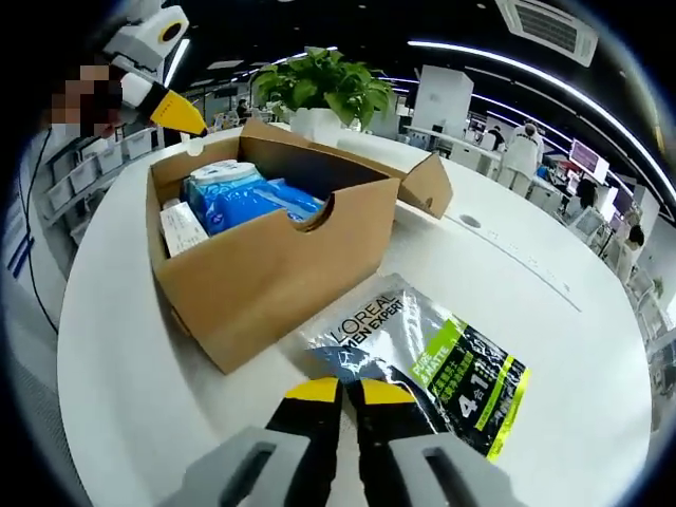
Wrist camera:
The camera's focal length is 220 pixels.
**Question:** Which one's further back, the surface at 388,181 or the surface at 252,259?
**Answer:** the surface at 388,181

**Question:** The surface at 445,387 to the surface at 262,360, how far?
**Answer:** around 12.0 cm

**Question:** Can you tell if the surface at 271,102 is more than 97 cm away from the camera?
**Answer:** no

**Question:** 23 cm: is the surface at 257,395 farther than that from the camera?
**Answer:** no

